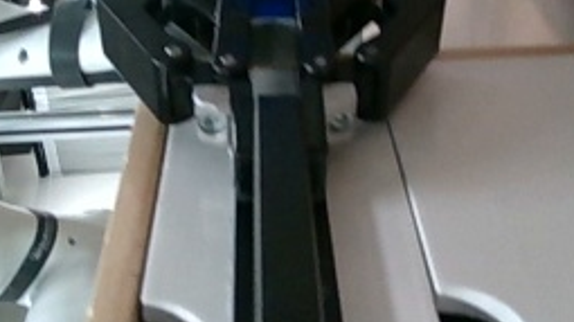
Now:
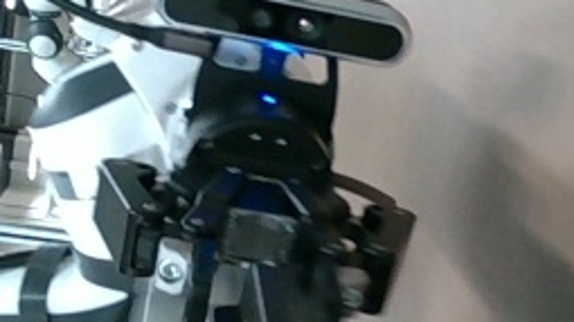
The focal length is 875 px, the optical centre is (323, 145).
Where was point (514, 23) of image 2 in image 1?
out of view
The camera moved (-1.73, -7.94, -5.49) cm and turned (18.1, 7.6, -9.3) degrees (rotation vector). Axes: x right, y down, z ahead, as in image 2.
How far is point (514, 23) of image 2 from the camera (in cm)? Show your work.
In image 1: out of view, so can't triangulate
Depth ≈ 51.8 cm
